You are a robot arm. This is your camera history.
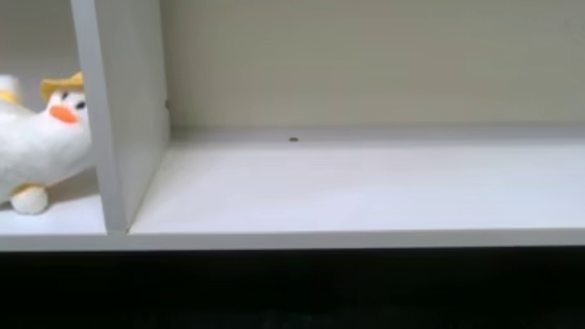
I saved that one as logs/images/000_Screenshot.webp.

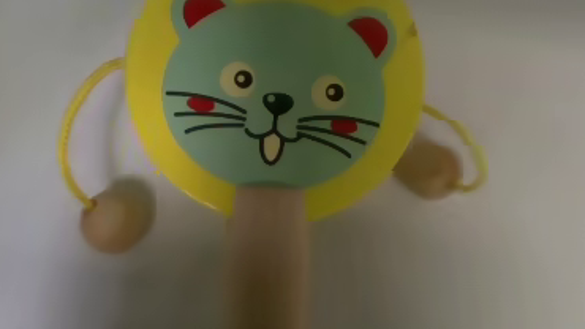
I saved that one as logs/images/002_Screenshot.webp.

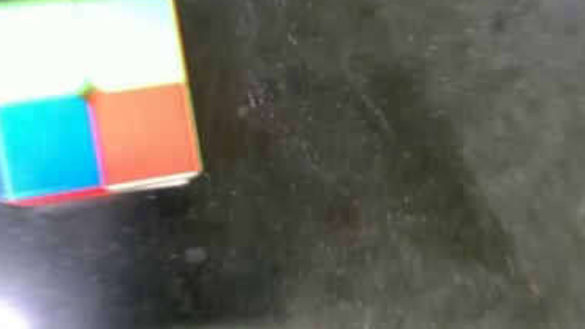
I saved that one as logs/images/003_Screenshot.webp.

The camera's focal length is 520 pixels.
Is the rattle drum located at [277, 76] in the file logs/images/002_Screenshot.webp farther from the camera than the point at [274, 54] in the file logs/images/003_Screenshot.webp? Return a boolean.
false
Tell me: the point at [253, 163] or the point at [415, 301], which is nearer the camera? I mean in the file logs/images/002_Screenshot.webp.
the point at [253, 163]
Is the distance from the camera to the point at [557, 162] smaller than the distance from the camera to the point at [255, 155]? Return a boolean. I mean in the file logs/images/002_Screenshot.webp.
false
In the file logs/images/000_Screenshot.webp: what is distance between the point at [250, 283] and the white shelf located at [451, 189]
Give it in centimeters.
16.7 cm
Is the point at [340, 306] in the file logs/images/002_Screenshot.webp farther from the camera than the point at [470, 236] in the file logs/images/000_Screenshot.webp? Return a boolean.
false
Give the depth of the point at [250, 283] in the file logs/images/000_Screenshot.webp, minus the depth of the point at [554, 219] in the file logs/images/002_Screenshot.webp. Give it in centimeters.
27.5 cm
